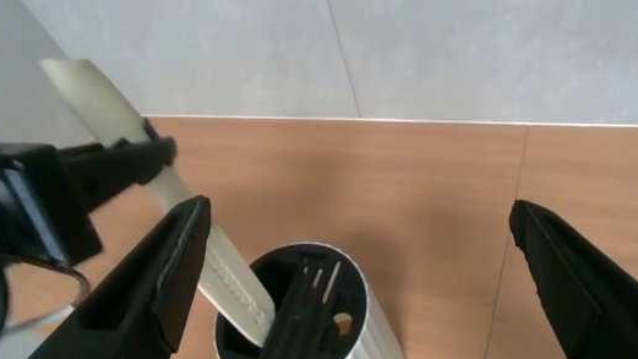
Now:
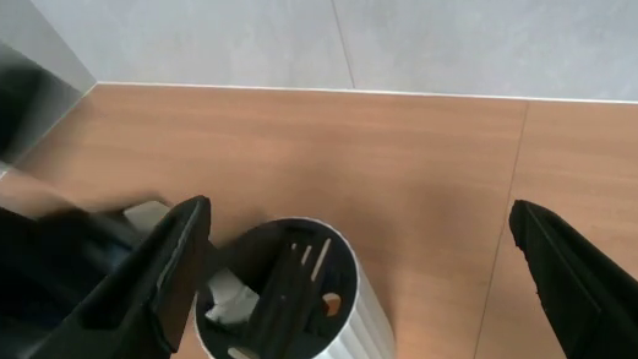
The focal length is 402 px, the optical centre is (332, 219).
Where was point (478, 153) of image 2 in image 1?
[481, 177]
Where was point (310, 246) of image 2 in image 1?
[321, 270]
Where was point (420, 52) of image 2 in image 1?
[423, 82]
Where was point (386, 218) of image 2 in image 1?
[393, 241]
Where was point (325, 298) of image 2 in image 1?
[336, 319]
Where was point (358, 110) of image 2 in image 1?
[364, 137]
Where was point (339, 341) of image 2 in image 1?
[352, 358]
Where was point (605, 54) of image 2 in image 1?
[600, 81]
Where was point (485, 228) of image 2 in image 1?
[490, 250]
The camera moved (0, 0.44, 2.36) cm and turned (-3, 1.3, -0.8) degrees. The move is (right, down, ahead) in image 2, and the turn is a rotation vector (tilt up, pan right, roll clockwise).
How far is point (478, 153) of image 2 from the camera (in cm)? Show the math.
In image 1: (481, 177)
Lens distortion: small
With the camera's turn undone = (481, 177) rotated by (3, -1.3, 0.8) degrees = (472, 158)
Parallax in x = 472 - 478 = -6 px, too small to triangulate
Depth ~ 65.1 cm
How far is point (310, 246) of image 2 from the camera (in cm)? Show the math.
In image 1: (321, 270)
Lens distortion: small
With the camera's turn undone = (321, 270) rotated by (3, -1.3, 0.8) degrees = (311, 249)
Parallax in y = 249 - 246 = 3 px, too small to triangulate
Depth ~ 36.5 cm
